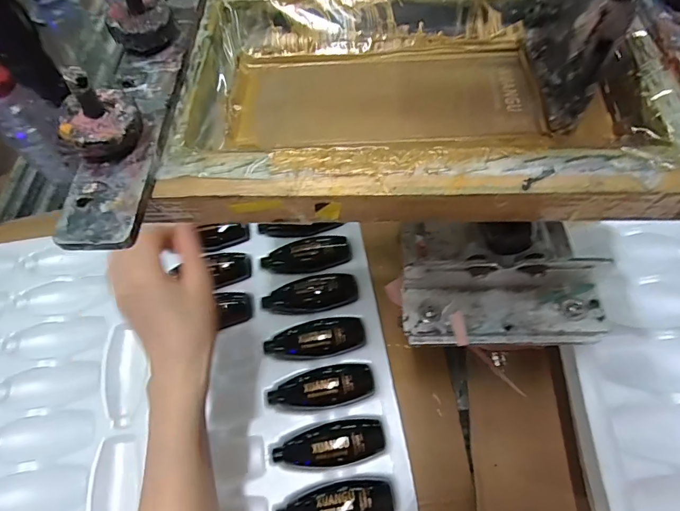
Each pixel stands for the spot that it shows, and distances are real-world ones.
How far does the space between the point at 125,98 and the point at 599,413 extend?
362 mm

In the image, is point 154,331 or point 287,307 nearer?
point 154,331

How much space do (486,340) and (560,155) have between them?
0.159m

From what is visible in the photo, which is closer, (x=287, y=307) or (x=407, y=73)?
(x=407, y=73)

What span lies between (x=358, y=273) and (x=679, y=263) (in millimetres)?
300

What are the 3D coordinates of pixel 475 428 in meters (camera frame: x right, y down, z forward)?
(0.132, 0.169, 0.415)

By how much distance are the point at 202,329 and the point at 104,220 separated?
0.157 meters

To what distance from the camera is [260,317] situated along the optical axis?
18.33 inches

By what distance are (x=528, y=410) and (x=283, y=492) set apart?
248 mm

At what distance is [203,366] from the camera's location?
31.0 cm

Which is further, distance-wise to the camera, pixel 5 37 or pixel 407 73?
pixel 5 37

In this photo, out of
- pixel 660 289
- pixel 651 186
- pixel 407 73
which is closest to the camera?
pixel 651 186

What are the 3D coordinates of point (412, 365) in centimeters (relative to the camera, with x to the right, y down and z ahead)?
(7.6, 11.5, 44.5)

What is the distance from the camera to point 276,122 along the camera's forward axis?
0.230m

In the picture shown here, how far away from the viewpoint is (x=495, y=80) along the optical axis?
234 millimetres

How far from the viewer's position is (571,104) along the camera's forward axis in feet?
0.616

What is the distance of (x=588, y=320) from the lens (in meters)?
0.299

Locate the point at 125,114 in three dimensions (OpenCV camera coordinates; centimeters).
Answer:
(-9.0, -5.9, 17.9)

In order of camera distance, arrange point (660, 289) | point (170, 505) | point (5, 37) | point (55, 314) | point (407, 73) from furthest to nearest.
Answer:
point (55, 314) > point (5, 37) > point (660, 289) > point (170, 505) > point (407, 73)

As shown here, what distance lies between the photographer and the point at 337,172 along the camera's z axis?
18.1cm

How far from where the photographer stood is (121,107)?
18.0 cm

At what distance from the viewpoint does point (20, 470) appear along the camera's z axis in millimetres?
411

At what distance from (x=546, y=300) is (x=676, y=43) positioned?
0.172 m
